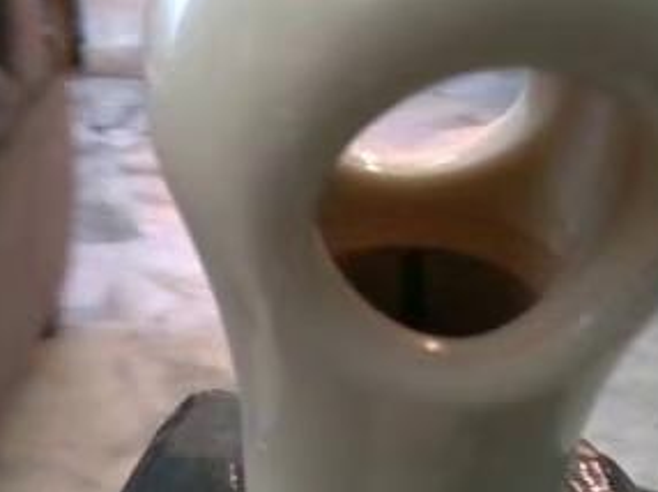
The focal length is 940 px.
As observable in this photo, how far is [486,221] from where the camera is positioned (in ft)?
0.214

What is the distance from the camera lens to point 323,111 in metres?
0.058

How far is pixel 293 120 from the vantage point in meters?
0.058

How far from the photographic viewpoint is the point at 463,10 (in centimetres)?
5.5

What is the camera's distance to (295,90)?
0.057m

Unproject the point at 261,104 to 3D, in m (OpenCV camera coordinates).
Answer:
(-0.004, -0.008, 0.058)

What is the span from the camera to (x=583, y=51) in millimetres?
60

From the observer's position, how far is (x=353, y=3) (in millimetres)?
54

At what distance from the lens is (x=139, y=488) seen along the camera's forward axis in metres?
0.079

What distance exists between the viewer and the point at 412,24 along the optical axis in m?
0.055

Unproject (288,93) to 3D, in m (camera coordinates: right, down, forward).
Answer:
(-0.002, -0.009, 0.057)

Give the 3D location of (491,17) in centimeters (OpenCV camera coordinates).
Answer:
(0.9, -1.3, 5.6)
